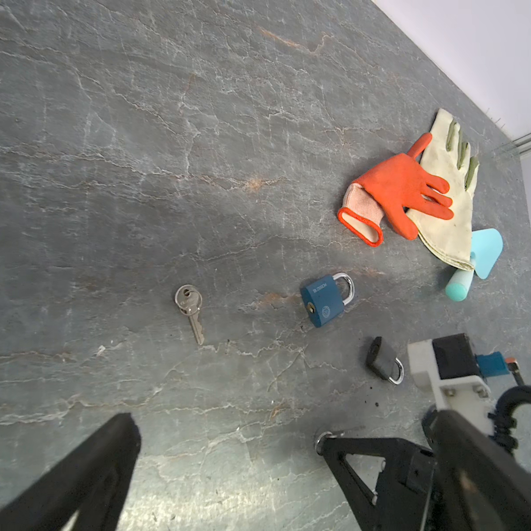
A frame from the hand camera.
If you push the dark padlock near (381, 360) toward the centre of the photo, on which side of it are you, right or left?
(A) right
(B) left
(A)
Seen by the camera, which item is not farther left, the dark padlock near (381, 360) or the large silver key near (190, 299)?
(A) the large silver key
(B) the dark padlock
(B)
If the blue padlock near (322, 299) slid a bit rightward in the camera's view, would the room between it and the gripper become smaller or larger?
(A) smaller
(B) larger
(B)
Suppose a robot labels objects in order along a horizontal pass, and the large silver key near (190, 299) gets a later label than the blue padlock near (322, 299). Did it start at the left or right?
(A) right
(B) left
(A)
